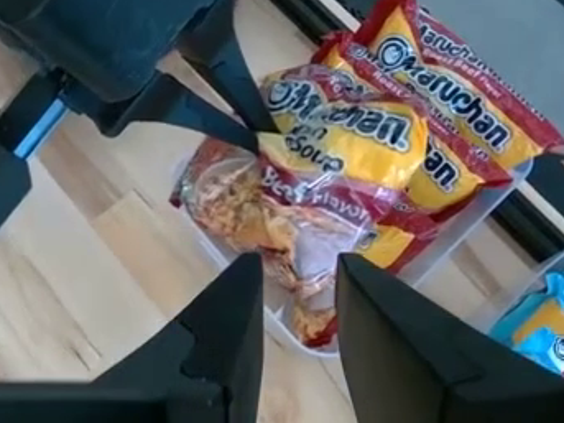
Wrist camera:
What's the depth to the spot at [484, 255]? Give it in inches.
Its depth is about 15.5in.
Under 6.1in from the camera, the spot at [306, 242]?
No.
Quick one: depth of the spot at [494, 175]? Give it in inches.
Its depth is about 12.2in.
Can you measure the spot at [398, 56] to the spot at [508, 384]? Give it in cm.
Straight line: 28.8cm.
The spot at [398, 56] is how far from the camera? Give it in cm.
Depth: 32.2cm.
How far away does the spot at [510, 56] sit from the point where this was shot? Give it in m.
1.450m, roughly.
